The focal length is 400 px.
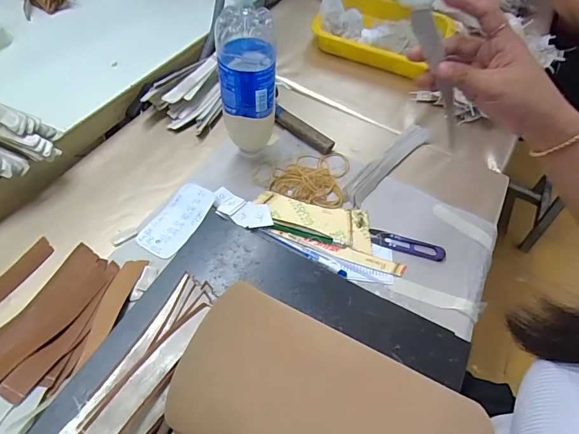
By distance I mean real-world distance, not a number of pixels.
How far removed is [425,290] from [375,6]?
2.100ft

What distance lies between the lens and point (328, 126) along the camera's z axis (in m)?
0.612

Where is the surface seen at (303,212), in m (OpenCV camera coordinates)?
(0.018, -0.005, 0.506)

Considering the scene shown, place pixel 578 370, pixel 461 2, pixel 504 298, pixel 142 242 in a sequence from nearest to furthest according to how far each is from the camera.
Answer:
pixel 578 370 < pixel 142 242 < pixel 461 2 < pixel 504 298

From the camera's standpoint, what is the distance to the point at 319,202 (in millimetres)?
526

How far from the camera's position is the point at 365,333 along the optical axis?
0.384 m

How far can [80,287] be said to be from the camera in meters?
0.422

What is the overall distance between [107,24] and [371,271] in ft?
2.187

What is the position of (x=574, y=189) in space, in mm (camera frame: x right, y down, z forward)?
(277, -27, 386)

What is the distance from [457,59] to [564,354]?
0.266 metres

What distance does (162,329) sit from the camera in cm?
34.4

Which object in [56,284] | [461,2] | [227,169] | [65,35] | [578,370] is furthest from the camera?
[461,2]

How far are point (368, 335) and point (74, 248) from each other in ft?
1.119

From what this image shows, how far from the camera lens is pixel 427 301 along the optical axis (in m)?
0.458

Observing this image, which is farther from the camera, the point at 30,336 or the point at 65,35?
the point at 65,35

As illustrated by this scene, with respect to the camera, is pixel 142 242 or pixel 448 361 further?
pixel 142 242

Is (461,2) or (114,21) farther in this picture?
(461,2)

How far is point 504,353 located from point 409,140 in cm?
88.4

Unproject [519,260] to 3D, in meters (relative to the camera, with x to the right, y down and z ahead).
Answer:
(0.812, 0.154, 1.398)

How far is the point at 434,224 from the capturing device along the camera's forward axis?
521 mm

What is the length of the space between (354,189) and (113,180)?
0.318 m

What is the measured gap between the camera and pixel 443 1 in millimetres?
869

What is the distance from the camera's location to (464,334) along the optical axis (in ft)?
1.469
